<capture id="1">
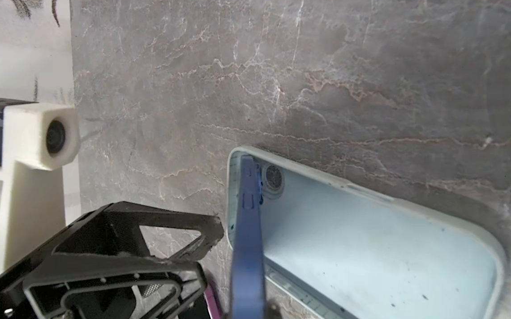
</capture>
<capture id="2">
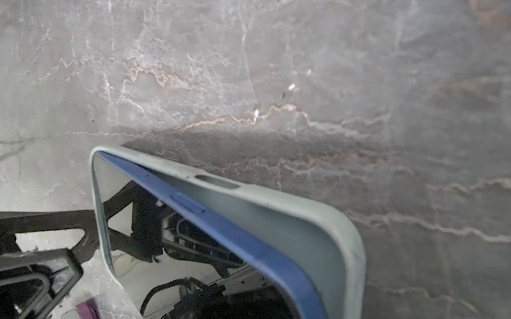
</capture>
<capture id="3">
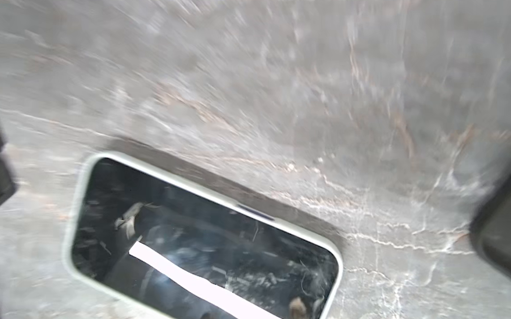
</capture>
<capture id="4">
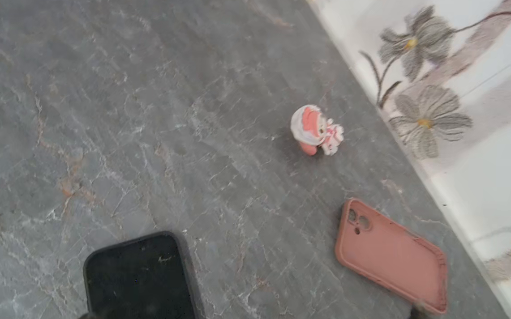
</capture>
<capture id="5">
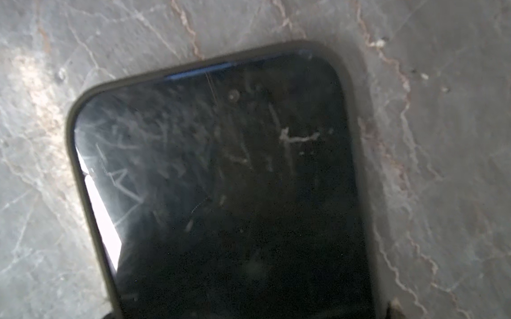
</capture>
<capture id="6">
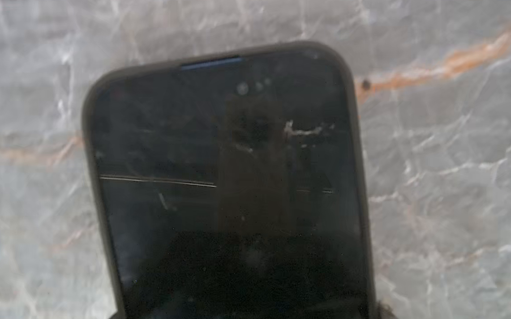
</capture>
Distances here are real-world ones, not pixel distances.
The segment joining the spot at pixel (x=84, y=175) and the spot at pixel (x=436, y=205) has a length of 0.105 m.
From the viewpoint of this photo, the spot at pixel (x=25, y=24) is 0.084 m away.
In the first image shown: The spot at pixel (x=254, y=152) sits 0.201 m from the camera.
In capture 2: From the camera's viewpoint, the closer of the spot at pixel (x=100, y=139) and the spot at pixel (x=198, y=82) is the spot at pixel (x=198, y=82).
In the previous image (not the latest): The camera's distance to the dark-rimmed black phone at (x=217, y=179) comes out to 0.079 m.
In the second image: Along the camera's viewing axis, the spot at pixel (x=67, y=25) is 0.184 m out.
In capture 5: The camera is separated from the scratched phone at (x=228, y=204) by 0.080 m.
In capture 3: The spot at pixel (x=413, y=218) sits 0.159 m from the camera.
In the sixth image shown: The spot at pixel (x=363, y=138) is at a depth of 0.090 m.
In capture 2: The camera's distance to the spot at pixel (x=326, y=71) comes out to 0.082 m.
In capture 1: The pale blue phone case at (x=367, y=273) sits 0.154 m from the camera.
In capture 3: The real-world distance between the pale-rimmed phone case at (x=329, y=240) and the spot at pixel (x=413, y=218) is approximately 0.044 m.
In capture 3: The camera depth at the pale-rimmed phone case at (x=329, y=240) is 0.167 m.
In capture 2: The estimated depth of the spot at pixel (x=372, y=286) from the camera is 0.084 m.
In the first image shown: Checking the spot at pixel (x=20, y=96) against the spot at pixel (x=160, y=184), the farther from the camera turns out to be the spot at pixel (x=20, y=96).
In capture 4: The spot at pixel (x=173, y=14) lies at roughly 0.381 m from the camera.
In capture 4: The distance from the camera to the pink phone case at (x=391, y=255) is 0.356 m.
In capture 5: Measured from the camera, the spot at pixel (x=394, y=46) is 0.086 m away.
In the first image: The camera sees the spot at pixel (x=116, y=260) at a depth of 0.153 m.
